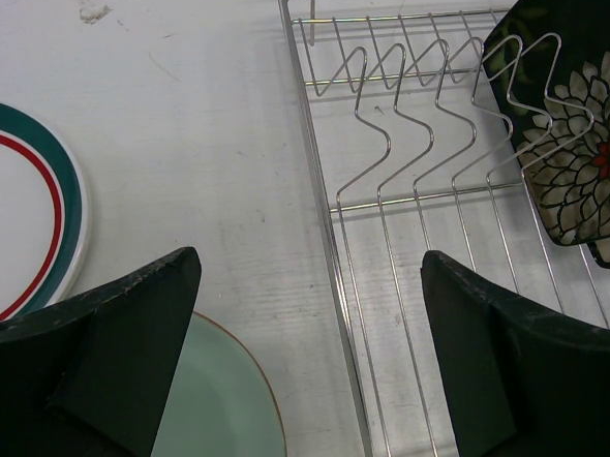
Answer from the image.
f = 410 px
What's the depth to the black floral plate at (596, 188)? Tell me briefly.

280 mm or so.

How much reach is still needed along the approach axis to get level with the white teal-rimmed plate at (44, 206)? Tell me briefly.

102 mm in the pointing direction.

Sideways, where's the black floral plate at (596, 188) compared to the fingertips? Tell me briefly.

It's 195 mm right.

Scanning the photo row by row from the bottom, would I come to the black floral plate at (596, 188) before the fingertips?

No.

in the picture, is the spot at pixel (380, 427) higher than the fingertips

No.

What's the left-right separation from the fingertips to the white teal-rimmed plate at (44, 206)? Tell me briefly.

Approximately 194 mm left.

